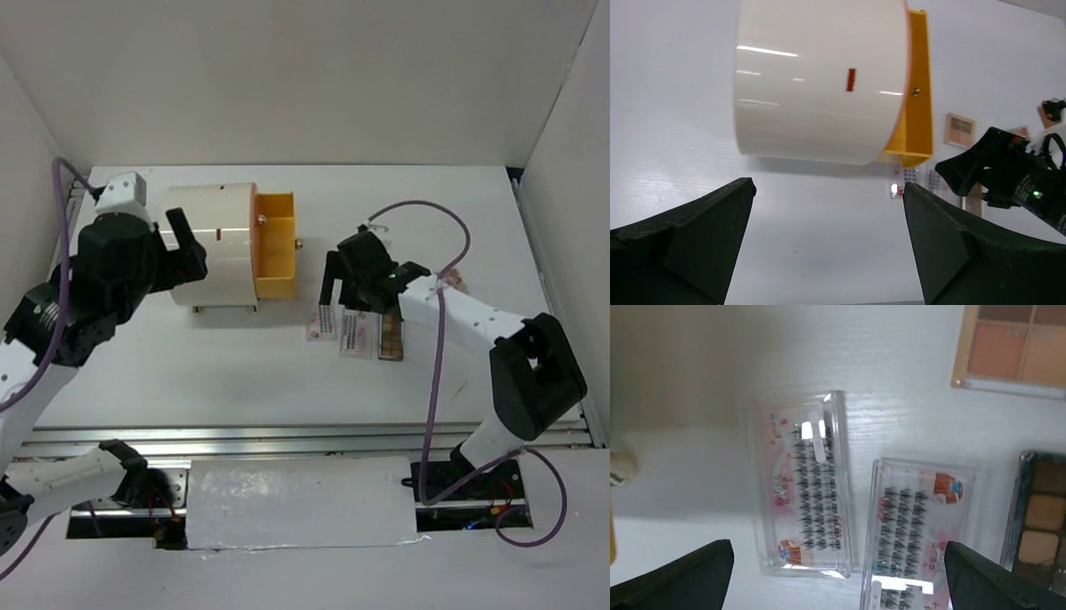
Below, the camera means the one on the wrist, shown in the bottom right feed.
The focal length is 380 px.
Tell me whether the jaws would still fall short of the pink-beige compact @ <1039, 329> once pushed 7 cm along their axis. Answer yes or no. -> yes
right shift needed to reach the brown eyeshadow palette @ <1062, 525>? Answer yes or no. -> yes
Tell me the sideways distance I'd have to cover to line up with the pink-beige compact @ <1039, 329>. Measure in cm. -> right: 10.1 cm
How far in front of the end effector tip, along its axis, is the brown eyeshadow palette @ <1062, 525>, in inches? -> 1.7 in
